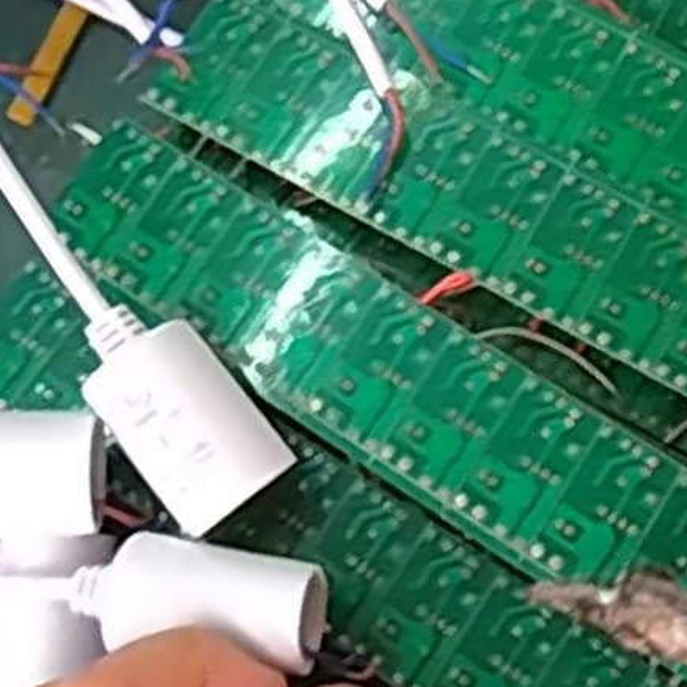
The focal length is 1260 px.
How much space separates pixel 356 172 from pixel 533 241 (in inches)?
1.85

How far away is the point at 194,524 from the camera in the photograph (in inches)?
11.43

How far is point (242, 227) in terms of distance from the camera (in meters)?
0.310

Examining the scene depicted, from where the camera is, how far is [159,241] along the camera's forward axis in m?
0.315

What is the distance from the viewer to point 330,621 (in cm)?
29.9

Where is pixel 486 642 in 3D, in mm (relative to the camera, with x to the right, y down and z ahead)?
(33, 69, 293)

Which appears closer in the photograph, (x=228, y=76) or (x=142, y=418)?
(x=142, y=418)

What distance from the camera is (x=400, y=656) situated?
0.295m

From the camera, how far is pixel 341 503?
0.305m

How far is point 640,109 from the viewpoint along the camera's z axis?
301mm

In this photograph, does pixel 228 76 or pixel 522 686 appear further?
pixel 228 76

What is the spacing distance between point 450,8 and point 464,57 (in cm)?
1.4

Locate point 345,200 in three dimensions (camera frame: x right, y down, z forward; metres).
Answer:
(0.001, -0.035, 0.308)

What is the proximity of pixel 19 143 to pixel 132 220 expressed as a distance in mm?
60

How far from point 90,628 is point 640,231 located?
0.152 m

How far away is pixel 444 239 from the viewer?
30.1cm

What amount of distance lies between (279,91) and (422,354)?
0.078 m

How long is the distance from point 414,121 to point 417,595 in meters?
0.114

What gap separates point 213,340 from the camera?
30.6 cm

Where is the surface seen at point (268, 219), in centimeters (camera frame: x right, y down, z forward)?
(-1.8, -3.0, 31.0)

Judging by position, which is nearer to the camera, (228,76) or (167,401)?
(167,401)
